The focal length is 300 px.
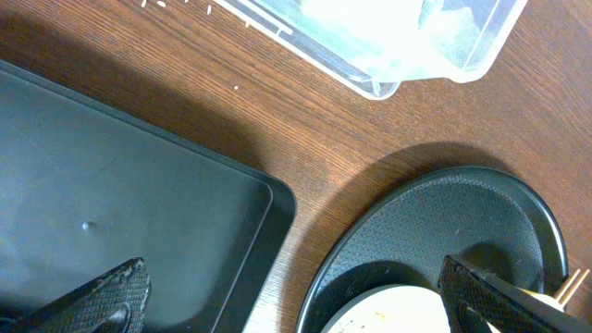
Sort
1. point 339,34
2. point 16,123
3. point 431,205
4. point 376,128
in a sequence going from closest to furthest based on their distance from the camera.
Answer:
point 16,123 → point 339,34 → point 376,128 → point 431,205

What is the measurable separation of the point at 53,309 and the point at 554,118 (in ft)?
1.593

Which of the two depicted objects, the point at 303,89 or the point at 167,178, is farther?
the point at 303,89

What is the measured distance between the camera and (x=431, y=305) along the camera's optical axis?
1.042 ft

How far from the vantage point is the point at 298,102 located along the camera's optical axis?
0.873ft

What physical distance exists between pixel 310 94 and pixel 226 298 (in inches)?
7.67

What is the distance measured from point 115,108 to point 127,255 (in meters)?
0.114

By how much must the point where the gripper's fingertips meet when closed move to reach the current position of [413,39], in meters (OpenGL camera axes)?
(0.069, 0.109, -0.079)

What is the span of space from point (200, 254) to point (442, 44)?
257 millimetres

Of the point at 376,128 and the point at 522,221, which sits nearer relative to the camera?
the point at 376,128

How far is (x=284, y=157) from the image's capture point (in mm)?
268

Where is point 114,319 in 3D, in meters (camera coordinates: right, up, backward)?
(-0.049, -0.041, -0.081)

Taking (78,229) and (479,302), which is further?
(78,229)

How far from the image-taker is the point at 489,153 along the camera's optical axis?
340 mm

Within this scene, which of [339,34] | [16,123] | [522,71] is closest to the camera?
[16,123]

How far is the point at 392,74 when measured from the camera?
281mm

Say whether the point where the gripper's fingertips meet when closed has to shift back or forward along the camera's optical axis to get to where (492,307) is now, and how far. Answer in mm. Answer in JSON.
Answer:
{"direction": "back", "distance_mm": 24}

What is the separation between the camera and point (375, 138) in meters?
0.294

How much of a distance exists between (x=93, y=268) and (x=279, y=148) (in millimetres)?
174

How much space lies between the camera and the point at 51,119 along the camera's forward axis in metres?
0.210

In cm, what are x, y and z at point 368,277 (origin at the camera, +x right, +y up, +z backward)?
(7.4, -11.3, -30.6)

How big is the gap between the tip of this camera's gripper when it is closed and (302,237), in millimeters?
191

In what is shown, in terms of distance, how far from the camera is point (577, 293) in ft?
1.368

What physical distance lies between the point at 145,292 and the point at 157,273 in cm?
17.0

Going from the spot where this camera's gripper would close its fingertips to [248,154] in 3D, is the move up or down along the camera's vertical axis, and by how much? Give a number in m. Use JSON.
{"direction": "up", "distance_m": 0.045}

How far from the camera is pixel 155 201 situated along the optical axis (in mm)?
237

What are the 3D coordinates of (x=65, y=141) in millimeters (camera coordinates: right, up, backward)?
(-167, 18, -214)
